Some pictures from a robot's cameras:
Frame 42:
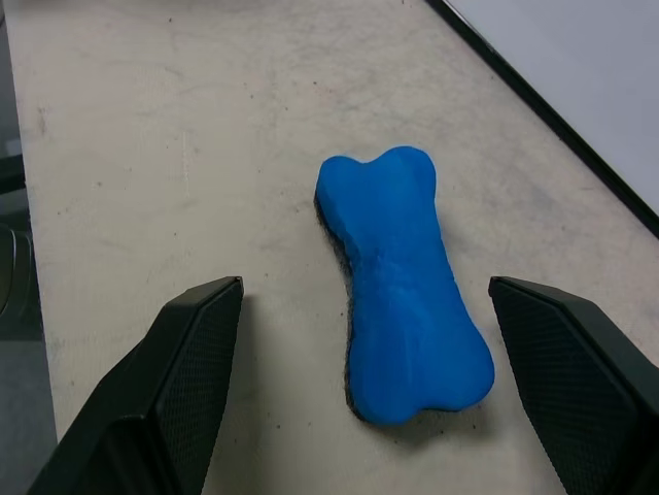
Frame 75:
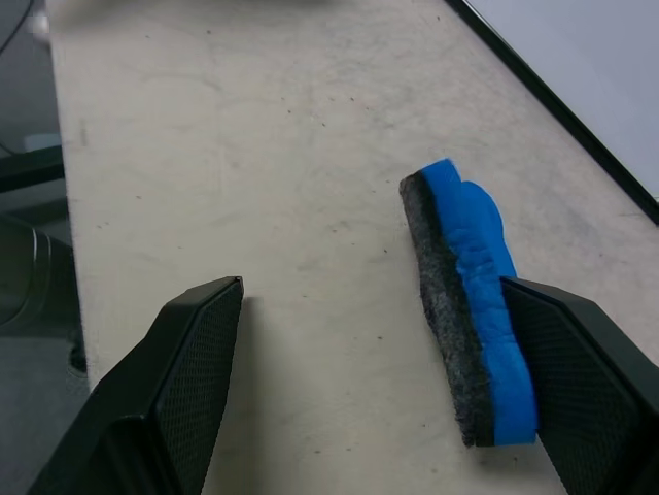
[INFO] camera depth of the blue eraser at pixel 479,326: 9.2 cm.
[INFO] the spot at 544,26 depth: 15.6 cm.
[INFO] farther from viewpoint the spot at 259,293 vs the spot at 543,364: The spot at 259,293.
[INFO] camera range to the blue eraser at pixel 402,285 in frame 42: 10.2 cm.
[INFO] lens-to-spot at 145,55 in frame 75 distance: 14.8 cm.
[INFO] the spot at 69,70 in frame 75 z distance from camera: 14.0 cm.
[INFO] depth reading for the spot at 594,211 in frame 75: 14.4 cm.
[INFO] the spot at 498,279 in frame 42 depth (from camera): 10.0 cm.
